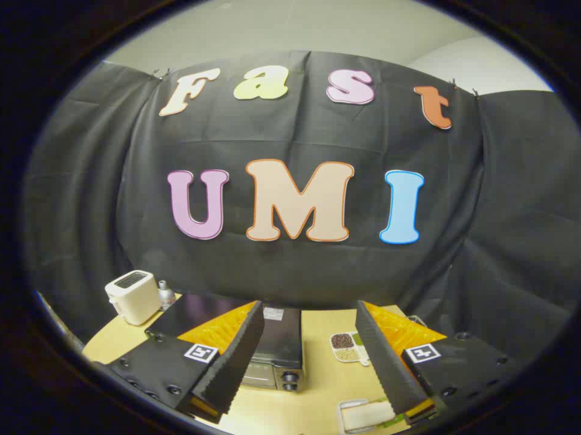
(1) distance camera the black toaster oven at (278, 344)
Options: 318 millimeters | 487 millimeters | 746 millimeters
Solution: 318 millimeters
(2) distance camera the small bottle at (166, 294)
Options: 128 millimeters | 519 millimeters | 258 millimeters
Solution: 519 millimeters
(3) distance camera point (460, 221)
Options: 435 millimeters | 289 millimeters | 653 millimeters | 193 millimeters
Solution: 653 millimeters
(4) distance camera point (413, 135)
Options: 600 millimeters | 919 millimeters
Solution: 600 millimeters
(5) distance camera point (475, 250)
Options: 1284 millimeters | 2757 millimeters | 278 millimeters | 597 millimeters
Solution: 597 millimeters
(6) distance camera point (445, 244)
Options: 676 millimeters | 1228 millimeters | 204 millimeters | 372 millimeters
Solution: 676 millimeters
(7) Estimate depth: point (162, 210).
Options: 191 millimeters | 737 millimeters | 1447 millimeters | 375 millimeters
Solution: 737 millimeters
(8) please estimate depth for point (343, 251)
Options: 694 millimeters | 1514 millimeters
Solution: 694 millimeters
